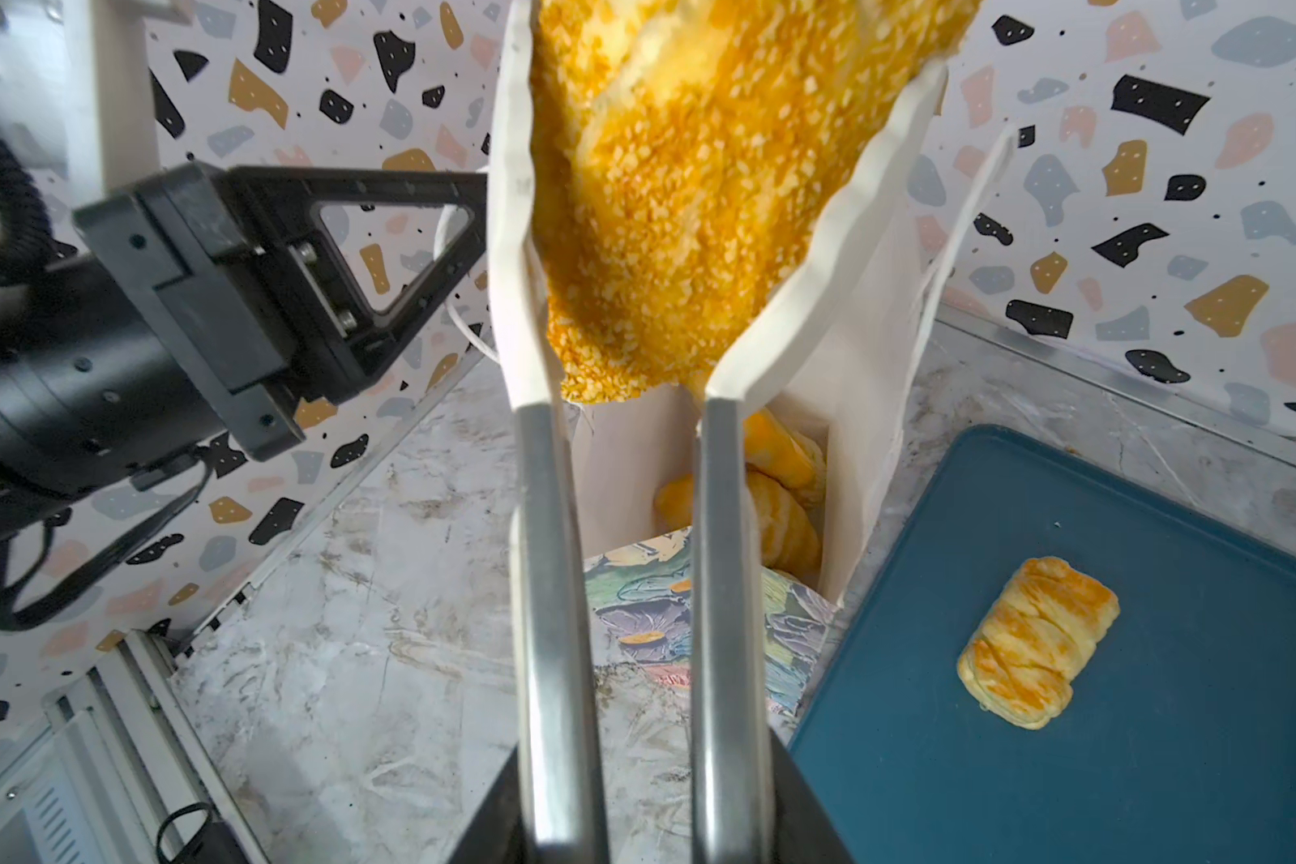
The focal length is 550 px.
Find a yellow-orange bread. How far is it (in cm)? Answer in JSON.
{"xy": [1052, 615], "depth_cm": 36.5}
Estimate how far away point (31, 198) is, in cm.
14.4
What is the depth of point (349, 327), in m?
0.175
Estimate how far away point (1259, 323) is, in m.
0.425
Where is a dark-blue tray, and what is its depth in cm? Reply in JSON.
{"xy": [1149, 814], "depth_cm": 34.2}
